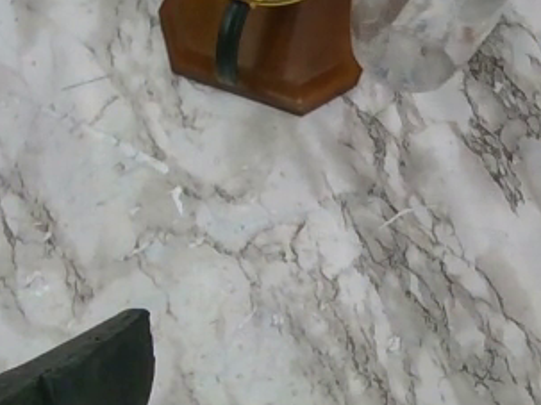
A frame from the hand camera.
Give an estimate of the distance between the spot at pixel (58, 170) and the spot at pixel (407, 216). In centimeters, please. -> ~21.4 cm.
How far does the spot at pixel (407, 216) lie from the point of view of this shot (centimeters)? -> ~43.0 cm.
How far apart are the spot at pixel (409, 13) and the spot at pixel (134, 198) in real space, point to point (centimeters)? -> ~21.5 cm.
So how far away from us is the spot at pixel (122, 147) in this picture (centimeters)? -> ~45.6 cm.
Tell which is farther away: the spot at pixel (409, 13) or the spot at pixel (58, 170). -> The spot at pixel (58, 170).
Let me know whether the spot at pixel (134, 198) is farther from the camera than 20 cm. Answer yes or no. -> Yes.
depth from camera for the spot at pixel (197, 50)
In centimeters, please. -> ~46.4 cm.
